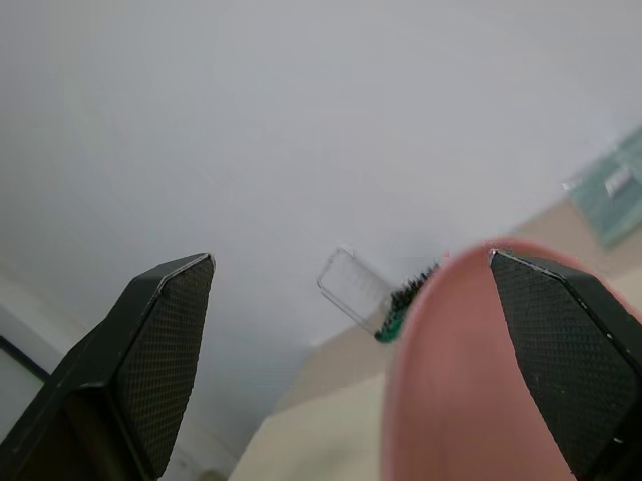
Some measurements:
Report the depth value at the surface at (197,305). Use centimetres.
8.9cm

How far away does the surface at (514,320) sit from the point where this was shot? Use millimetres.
93mm

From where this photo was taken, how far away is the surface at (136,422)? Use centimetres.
6.1cm

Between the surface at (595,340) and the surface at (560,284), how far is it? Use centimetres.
1.2cm

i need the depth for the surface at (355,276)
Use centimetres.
73.4cm

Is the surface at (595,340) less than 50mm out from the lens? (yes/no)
no

